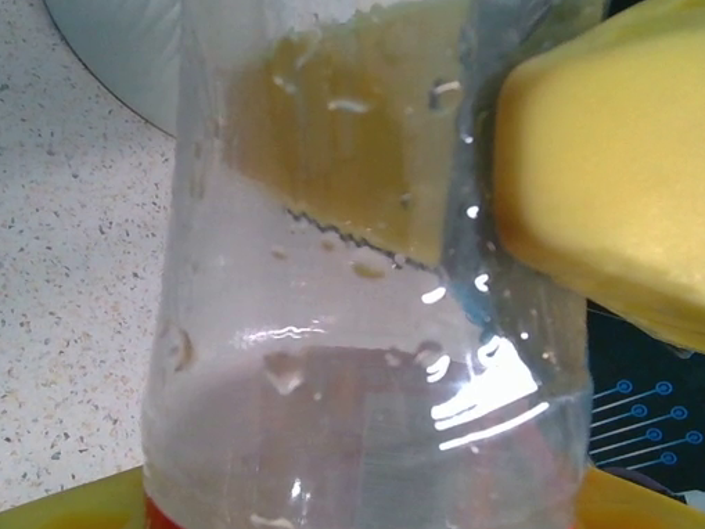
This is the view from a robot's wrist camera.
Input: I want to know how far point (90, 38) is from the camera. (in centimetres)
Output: 35.5 cm.
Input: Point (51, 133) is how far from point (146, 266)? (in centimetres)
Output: Looks like 9.4 cm.
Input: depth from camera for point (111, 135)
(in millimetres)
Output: Roughly 346 mm.
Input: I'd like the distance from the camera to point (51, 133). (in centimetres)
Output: Estimated at 31.1 cm.
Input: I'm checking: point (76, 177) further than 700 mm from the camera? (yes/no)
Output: no
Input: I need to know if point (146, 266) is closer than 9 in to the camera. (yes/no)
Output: no
